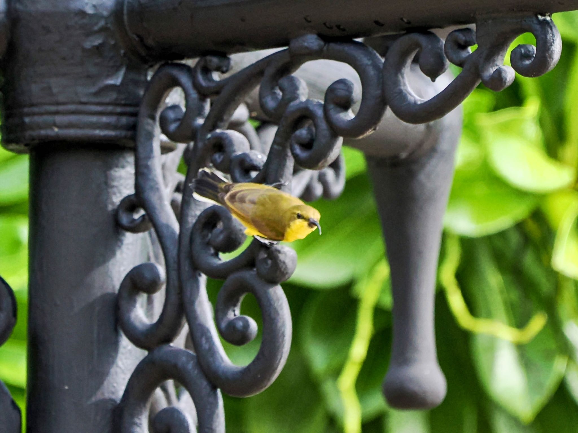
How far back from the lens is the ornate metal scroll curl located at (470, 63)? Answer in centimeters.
80.4 centimeters.

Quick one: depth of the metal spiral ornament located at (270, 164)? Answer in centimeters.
88.9 centimeters.

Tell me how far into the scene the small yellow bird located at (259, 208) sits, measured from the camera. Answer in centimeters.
87.1 centimeters.

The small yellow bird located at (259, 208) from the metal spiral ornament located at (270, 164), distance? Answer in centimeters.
3.8 centimeters.

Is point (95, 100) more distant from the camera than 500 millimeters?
Yep.

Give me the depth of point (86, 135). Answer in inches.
37.3 inches.

